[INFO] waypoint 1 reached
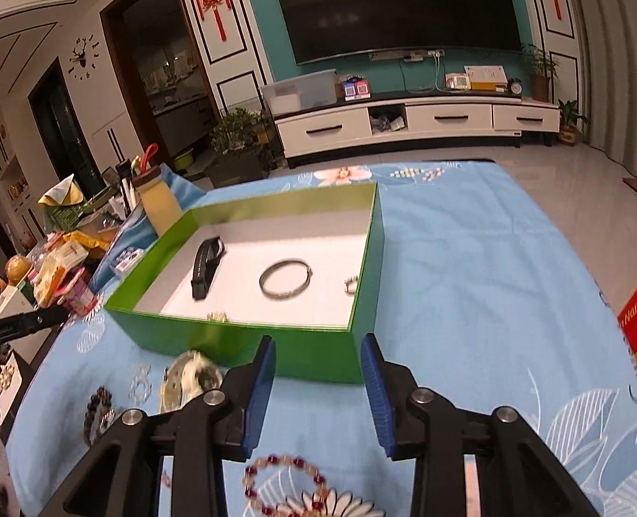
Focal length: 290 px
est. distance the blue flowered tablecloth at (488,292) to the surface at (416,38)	202.1 cm.
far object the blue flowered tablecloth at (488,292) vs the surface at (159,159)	The surface at (159,159).
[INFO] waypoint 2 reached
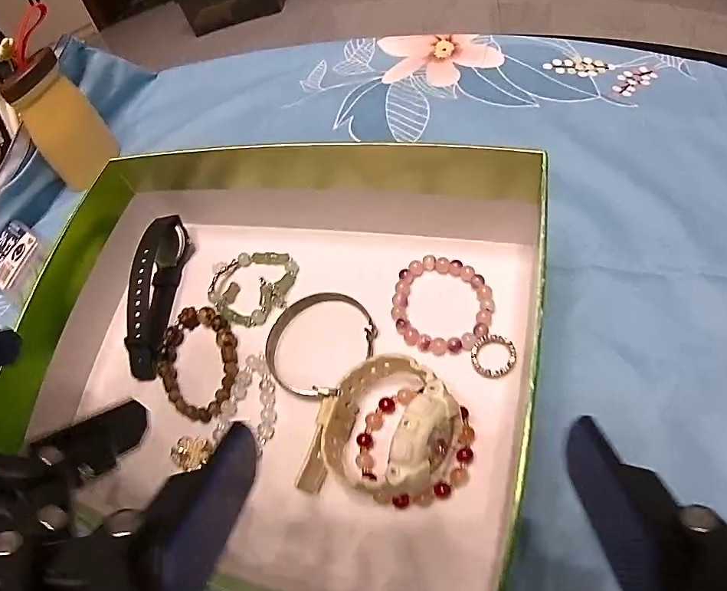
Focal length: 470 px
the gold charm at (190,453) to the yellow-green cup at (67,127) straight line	32.8 cm.
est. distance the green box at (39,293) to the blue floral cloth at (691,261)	39.1 cm.
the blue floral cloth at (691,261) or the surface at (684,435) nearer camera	The surface at (684,435).
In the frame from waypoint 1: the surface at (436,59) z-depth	154.8 cm.
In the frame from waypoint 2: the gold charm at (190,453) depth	22.6 cm.
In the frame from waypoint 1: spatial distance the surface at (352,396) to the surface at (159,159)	298.2 cm.
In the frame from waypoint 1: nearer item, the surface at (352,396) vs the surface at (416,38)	The surface at (352,396).
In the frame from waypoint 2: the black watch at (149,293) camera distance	27.3 cm.
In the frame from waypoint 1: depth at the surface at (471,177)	43.1 cm.
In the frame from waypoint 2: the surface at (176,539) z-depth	7.1 cm.
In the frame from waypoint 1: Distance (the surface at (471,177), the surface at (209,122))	393.1 cm.
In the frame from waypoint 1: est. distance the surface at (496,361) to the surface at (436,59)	213.9 cm.
